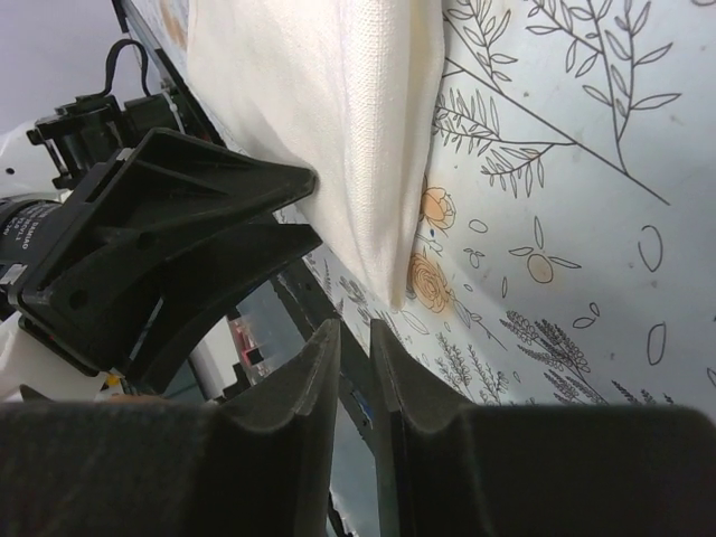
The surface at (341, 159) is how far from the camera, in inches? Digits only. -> 7.5
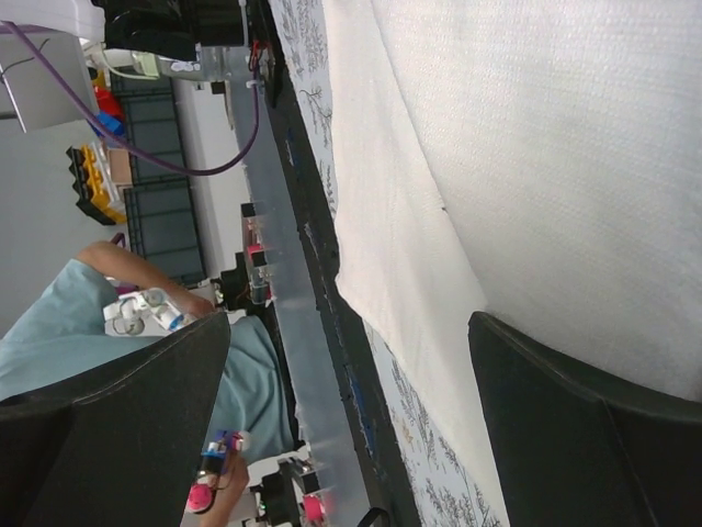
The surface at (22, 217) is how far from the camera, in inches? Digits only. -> 92.2
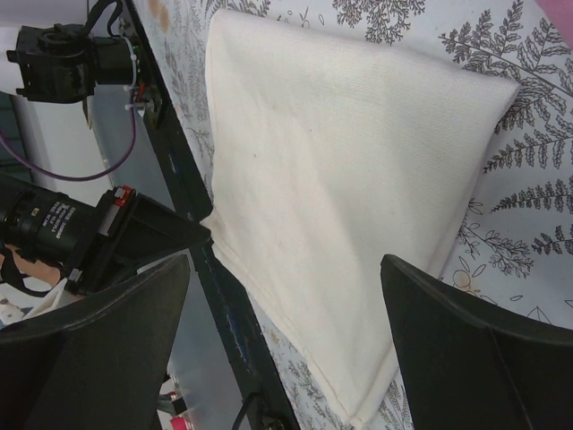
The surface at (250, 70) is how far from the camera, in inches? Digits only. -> 10.6
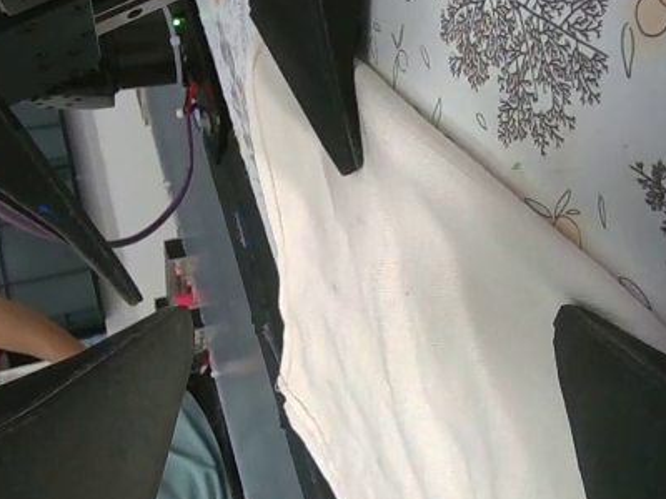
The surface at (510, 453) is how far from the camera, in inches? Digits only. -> 7.1
